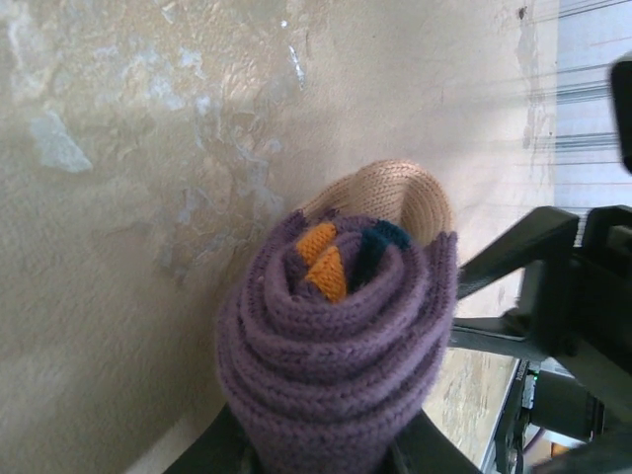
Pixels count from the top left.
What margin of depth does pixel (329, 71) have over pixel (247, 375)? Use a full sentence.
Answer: The depth offset of pixel (329, 71) relative to pixel (247, 375) is 6.6 centimeters.
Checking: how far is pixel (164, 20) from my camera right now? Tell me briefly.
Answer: The range from the camera to pixel (164, 20) is 8.1 centimeters.
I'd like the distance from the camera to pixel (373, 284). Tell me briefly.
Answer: The distance between the lens and pixel (373, 284) is 6.9 centimeters.
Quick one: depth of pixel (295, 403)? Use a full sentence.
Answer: The estimated depth of pixel (295, 403) from the camera is 5.8 centimeters.
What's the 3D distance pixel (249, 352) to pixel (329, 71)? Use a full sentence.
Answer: A straight line from pixel (249, 352) to pixel (329, 71) would be 9.8 centimeters long.
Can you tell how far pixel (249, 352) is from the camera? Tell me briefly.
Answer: The distance between the lens and pixel (249, 352) is 6.5 centimeters.
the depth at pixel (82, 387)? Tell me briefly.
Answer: The depth of pixel (82, 387) is 7.4 centimeters.
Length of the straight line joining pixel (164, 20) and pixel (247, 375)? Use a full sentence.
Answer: Taking depth into account, pixel (164, 20) and pixel (247, 375) are 7.4 centimeters apart.
